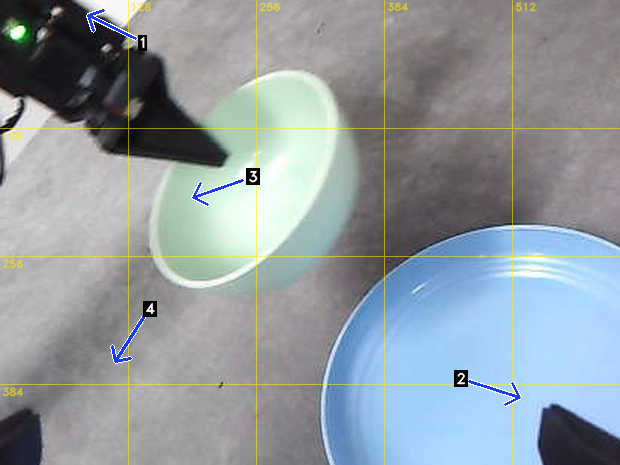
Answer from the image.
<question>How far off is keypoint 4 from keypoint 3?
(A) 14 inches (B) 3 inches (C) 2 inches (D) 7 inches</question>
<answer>D</answer>
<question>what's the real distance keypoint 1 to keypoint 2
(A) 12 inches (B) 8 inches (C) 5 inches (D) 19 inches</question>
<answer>A</answer>
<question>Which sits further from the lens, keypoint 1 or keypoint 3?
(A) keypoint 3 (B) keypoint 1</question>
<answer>A</answer>
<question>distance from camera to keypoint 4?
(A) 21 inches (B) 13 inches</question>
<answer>A</answer>
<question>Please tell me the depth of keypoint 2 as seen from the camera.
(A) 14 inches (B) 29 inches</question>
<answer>A</answer>
